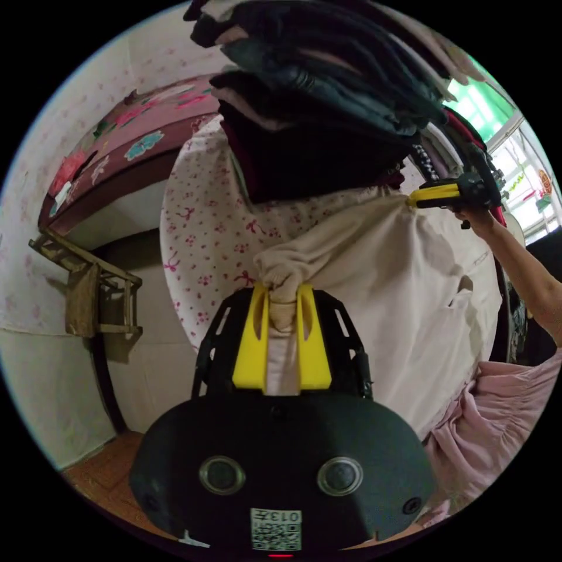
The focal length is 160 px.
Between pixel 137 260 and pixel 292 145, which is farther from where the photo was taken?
pixel 137 260

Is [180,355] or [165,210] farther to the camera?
[180,355]

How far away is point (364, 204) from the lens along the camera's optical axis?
0.301 meters

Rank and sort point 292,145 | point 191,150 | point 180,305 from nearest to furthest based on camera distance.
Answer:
point 292,145
point 180,305
point 191,150

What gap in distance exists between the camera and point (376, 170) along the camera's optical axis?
0.274m

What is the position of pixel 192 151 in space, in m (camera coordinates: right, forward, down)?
(-0.225, 0.287, -0.328)

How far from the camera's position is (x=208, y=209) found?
0.263 metres

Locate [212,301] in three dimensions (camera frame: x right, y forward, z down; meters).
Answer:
(-0.107, 0.234, 0.024)

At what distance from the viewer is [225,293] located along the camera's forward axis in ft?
0.772

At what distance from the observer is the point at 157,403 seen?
0.845m

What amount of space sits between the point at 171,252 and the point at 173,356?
1082mm

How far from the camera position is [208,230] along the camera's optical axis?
255 millimetres

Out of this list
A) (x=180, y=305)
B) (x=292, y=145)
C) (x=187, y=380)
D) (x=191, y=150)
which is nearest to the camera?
(x=292, y=145)

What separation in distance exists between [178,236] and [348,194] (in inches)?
13.80

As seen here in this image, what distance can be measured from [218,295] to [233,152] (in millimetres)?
290

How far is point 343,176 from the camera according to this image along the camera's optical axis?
267 millimetres

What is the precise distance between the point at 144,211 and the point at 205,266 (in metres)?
0.917

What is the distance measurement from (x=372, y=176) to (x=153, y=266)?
142.3cm

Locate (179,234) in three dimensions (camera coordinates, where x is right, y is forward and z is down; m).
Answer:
(-0.183, 0.248, -0.090)

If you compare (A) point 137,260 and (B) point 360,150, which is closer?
(B) point 360,150

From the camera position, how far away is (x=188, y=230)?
0.824 ft

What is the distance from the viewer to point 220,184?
27.6 cm
